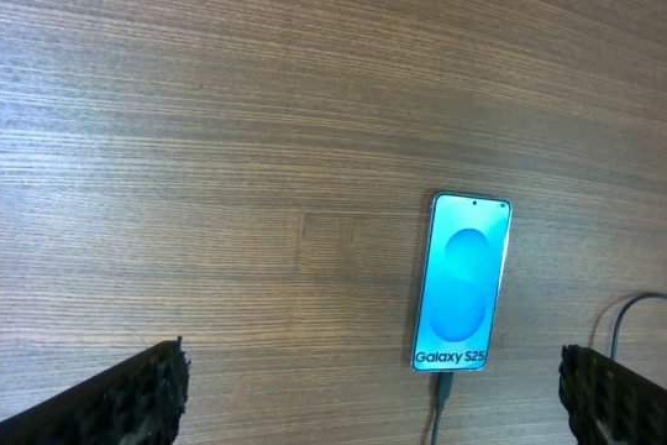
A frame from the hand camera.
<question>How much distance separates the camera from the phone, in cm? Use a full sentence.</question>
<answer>The phone lies at roughly 31.8 cm from the camera.</answer>
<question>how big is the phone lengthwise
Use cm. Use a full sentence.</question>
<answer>The object referred to as the phone is roughly 14.5 cm long.</answer>
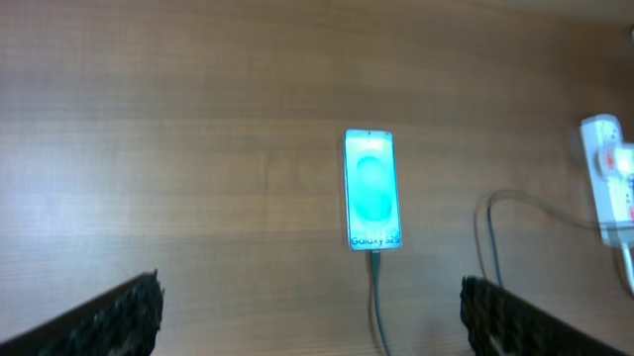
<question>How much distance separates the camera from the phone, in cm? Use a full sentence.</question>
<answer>The phone lies at roughly 41.1 cm from the camera.</answer>
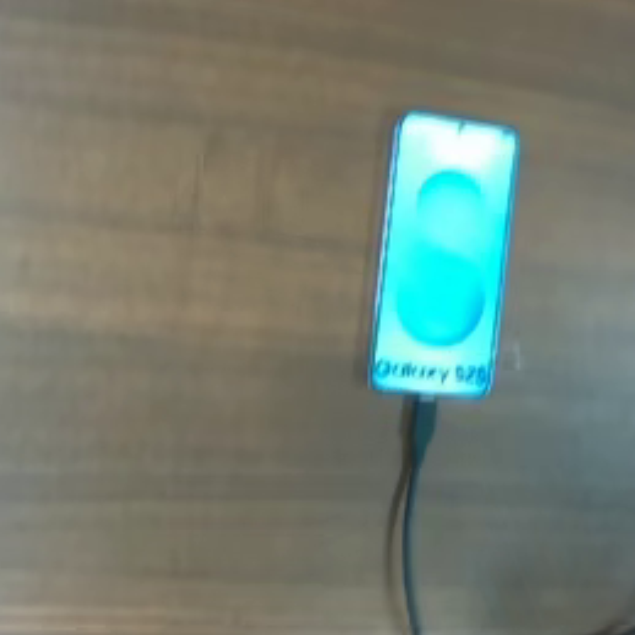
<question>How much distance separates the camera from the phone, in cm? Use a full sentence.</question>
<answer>The phone lies at roughly 42.0 cm from the camera.</answer>
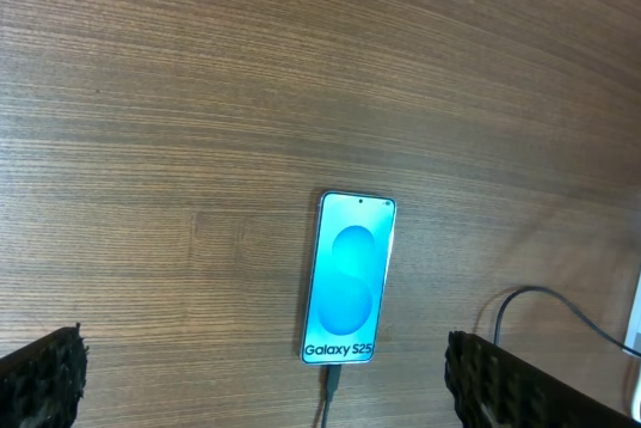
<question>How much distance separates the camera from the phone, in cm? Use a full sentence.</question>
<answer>The phone lies at roughly 32.1 cm from the camera.</answer>
